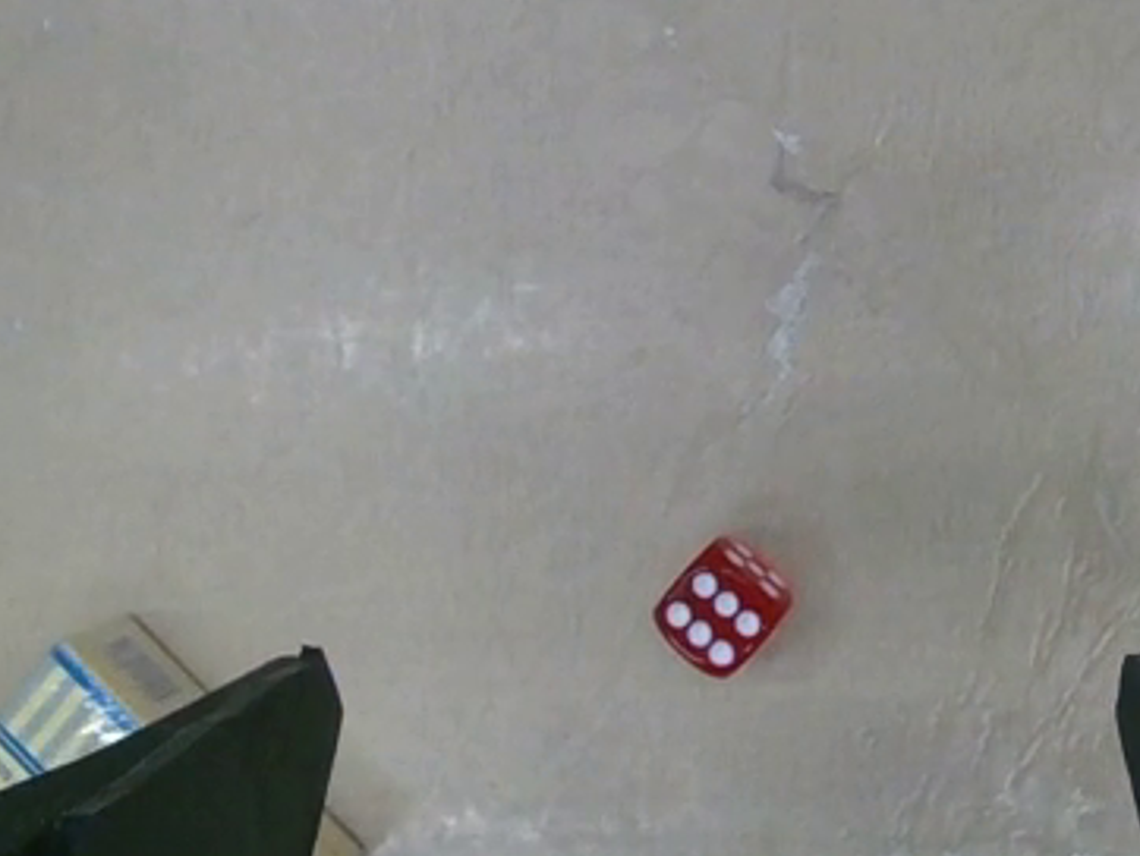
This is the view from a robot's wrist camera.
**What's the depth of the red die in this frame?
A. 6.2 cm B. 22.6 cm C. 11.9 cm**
B

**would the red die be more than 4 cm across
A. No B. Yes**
A

